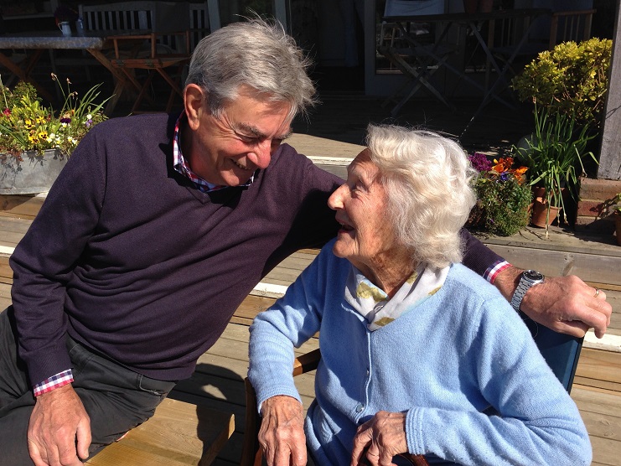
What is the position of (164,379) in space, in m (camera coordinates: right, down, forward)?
(-0.41, 0.41, 1.68)

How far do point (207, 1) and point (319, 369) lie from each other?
665cm

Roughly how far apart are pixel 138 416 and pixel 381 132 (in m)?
1.02

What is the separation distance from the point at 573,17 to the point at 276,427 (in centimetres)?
507

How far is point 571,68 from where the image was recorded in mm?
3626

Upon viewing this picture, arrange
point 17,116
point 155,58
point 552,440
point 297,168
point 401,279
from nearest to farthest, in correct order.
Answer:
point 552,440 < point 401,279 < point 297,168 < point 17,116 < point 155,58

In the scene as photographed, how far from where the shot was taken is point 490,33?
20.5ft

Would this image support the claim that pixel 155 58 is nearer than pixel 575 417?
No

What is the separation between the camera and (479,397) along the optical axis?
1324 millimetres

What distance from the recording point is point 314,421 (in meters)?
1.60

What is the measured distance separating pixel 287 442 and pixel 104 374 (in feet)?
1.86

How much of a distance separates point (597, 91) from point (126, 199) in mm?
3026

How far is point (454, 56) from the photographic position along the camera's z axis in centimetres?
643

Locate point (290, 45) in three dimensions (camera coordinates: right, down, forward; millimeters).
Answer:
(-51, -474, 1501)

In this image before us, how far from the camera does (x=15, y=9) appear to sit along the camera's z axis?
374 inches

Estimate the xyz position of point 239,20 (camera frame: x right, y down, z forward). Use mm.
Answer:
(-887, -2644, 7387)

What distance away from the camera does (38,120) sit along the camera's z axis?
4.09 m

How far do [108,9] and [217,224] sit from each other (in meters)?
6.84

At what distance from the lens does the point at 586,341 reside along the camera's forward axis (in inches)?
92.7

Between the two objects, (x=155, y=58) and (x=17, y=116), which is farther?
(x=155, y=58)

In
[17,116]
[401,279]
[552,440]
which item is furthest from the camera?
[17,116]

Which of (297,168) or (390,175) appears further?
(297,168)

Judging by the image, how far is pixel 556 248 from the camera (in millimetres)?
3144
